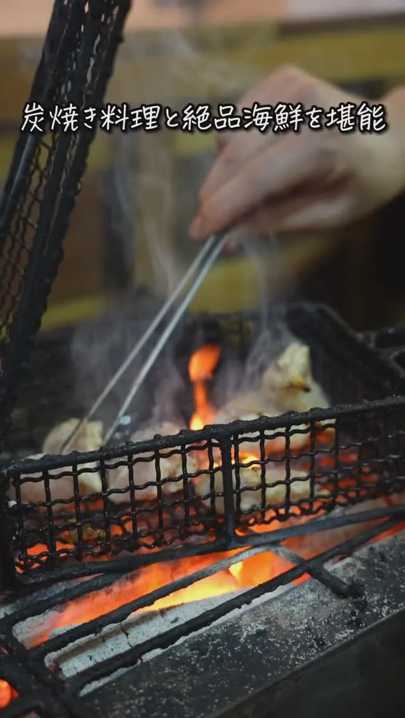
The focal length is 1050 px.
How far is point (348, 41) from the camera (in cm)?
90.8
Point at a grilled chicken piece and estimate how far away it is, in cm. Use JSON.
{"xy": [254, 486], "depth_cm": 52.9}
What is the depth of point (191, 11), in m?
0.841
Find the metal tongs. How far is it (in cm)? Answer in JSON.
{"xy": [158, 348], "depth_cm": 61.8}
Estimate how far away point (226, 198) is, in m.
0.629
